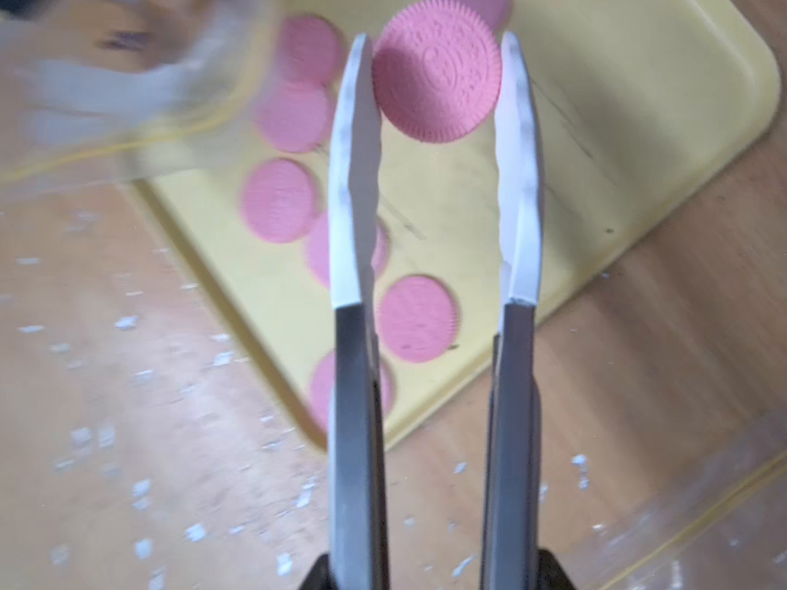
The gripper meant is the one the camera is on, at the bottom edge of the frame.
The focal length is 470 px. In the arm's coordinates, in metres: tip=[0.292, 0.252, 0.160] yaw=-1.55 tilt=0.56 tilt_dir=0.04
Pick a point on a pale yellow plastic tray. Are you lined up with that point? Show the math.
Pale yellow plastic tray: at (649, 78)
Where the gripper would land: (428, 445)
Gap right in the image ≈ 0.118 m
Gap up in the image ≈ 0.183 m
Image right, in the arm's axes = (cos(yaw), sin(yaw)) = (cos(-1.55), sin(-1.55)) = (0.021, -1.000)
Image up, in the arm's axes = (-sin(yaw), cos(yaw)) = (1.000, 0.021)
Move = gap right · image right + gap up · image up = 0.118 · (0.021, -1.000) + 0.183 · (1.000, 0.021) = (0.185, -0.114) m
New position = tip + move = (0.292, 0.252) + (0.185, -0.114) = (0.477, 0.138) m
Length of the move = √(0.185² + (-0.114)²) = 0.217 m
Lined up (within 0.02 m)? 0.217 ≥ 0.02, so no
